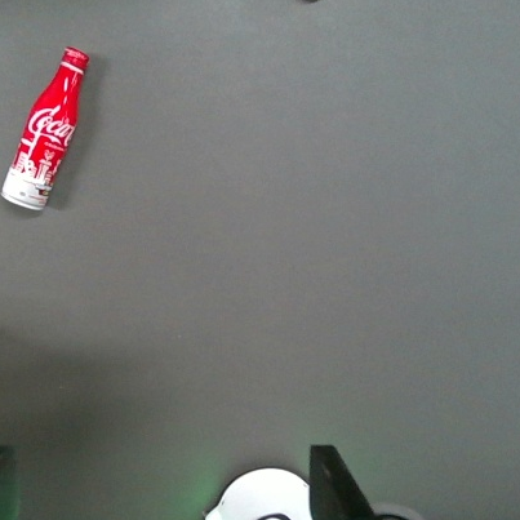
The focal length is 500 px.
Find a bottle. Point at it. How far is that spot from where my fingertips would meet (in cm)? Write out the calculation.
Where the fingertips would meet: at (157, 455), depth: about 15.5 cm
Bottle: at (52, 116), depth: about 55.9 cm
Forward = object depth - fingertip depth = 55.9 - 15.5 = 40.4 cm
Right of the fingertips: about -14.5 cm
Down from the fingertips: about -24.3 cm
Distance = sqrt(forward^2 + right^2 + down^2) = sqrt(40.4^2 + (-14.5)^2 + (-24.3)^2) = 49.3 cm
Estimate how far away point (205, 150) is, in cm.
62.5
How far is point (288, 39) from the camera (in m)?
0.597
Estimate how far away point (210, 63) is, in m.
0.600
